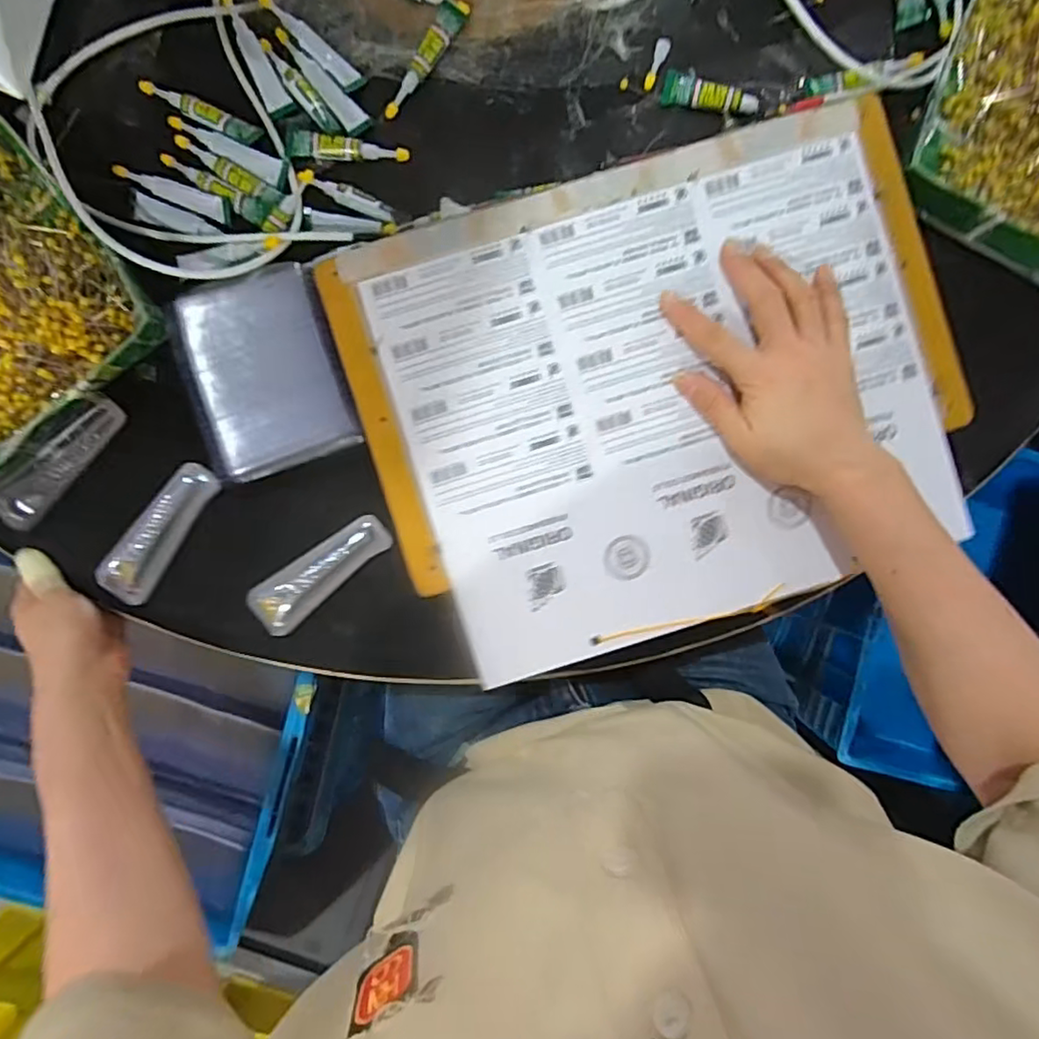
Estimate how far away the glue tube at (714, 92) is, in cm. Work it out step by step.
Edge pixels: (658, 86), (759, 101)
Actual size ≈ 7.2 cm
Size in the image = √((759 - 658)² + (101 - 86)²) = 102 px
Focal length ≈ 610 px
Depth = focal length × actual size / size in the image = 610 × 7.2 / 102 = 43.1 cm
